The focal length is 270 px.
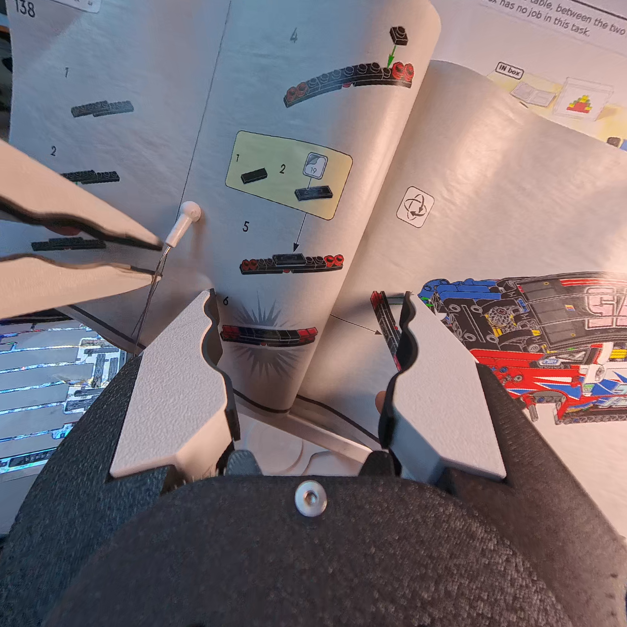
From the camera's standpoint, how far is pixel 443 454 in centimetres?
6.1

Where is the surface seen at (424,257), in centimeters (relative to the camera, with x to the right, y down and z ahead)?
(5.6, -2.8, 13.4)

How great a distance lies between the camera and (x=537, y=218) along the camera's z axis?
128 mm

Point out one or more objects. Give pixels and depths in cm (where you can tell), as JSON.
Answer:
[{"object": "thin wire page holder", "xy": [183, 224]}, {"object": "instruction booklet", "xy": [304, 140], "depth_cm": 12.0}]

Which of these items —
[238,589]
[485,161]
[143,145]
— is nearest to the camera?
[238,589]

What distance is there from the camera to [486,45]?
0.131 metres

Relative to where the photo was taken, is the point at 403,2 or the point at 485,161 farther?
the point at 485,161

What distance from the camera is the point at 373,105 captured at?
0.361ft

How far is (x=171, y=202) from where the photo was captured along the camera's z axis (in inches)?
5.91

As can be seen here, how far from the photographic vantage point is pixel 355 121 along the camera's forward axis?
112mm

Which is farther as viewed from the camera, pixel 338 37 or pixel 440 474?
pixel 338 37

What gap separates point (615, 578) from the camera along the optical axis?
0.044 metres

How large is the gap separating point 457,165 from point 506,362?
10.2cm

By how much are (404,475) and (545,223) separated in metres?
0.134

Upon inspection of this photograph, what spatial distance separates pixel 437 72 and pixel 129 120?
16.1 cm

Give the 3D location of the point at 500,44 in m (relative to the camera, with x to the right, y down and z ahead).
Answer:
(0.092, -0.132, 0.131)

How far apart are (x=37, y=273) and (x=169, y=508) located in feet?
0.359

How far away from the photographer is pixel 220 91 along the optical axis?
0.133m
